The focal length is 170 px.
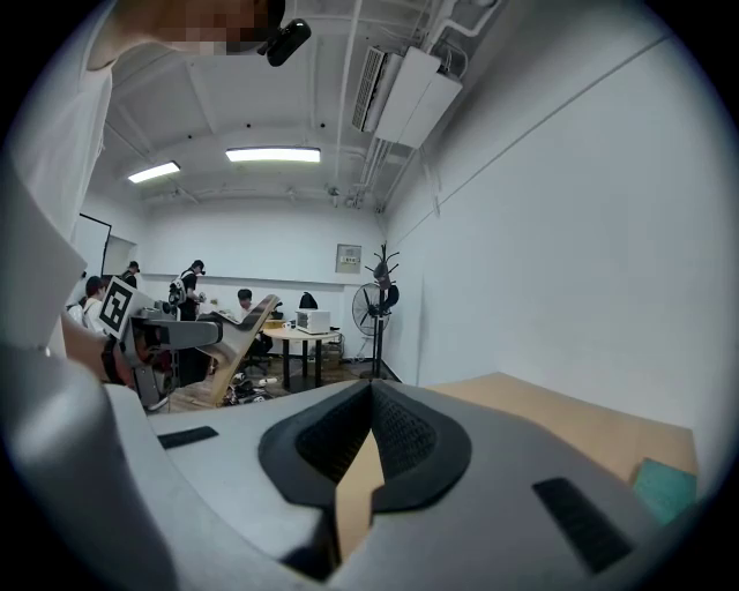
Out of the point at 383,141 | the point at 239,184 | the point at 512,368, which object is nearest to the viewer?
the point at 512,368

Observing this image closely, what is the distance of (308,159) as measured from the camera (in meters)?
1.828

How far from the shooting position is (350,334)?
129.34 inches

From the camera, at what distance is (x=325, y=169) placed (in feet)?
8.365

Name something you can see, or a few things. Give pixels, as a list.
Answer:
- tabletop [554,421]

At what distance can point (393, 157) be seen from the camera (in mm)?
2180

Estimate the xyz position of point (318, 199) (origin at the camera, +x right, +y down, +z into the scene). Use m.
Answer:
(-1.078, -1.956, 3.272)

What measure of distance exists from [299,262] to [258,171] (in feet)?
6.339

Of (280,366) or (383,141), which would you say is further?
(280,366)

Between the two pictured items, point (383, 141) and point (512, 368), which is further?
point (383, 141)

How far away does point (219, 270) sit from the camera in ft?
9.305

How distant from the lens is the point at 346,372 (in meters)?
2.738

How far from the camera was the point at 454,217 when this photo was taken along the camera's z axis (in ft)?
4.548

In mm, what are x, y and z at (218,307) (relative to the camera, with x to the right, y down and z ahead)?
(-3033, 286, 2839)

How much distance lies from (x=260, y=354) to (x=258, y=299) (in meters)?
1.039

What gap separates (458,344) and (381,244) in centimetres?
269.3

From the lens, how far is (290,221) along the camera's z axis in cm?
315.5

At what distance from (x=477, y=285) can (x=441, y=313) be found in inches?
19.03
